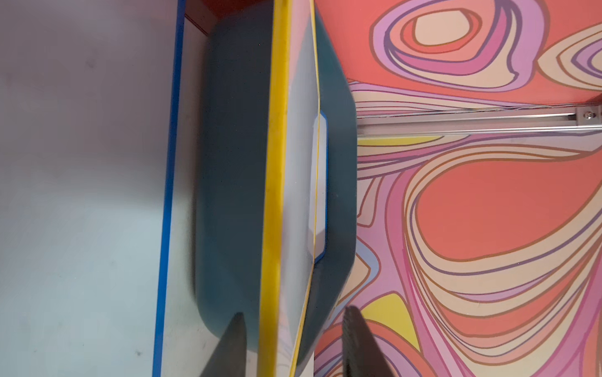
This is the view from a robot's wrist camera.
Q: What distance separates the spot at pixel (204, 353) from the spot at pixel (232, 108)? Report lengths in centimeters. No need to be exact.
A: Around 17 centimeters.
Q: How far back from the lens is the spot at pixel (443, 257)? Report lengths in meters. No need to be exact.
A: Around 0.51 meters.
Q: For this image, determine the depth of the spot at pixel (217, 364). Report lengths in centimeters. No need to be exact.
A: Around 7 centimeters.
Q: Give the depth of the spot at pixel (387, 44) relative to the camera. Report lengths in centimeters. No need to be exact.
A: Around 30 centimeters.
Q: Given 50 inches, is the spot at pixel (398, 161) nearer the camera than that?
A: Yes.
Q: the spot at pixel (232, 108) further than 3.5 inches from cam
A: Yes.
